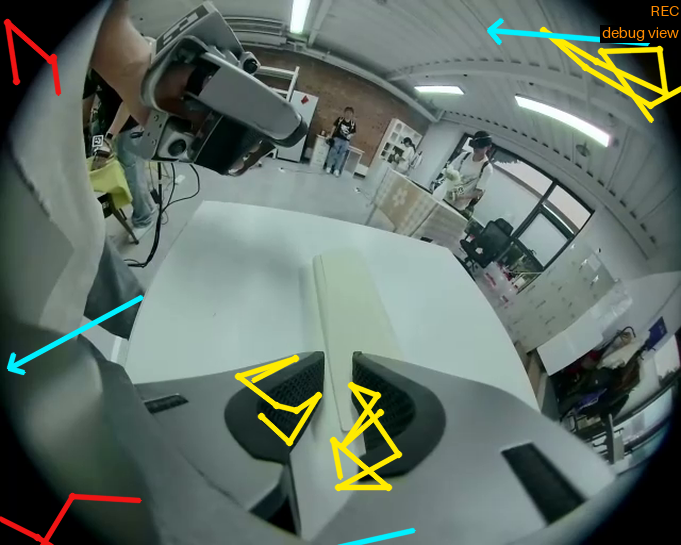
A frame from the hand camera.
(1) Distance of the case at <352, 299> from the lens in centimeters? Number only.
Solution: 15.4
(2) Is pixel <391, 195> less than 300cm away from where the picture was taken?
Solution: Yes.
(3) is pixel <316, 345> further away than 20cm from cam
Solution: No.
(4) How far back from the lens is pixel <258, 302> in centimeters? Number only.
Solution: 13.8
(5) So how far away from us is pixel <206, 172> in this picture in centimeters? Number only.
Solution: 202.7
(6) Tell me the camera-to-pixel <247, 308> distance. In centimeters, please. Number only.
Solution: 13.1
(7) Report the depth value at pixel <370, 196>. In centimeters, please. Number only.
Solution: 328.9
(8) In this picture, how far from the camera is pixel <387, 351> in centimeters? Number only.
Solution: 13.3
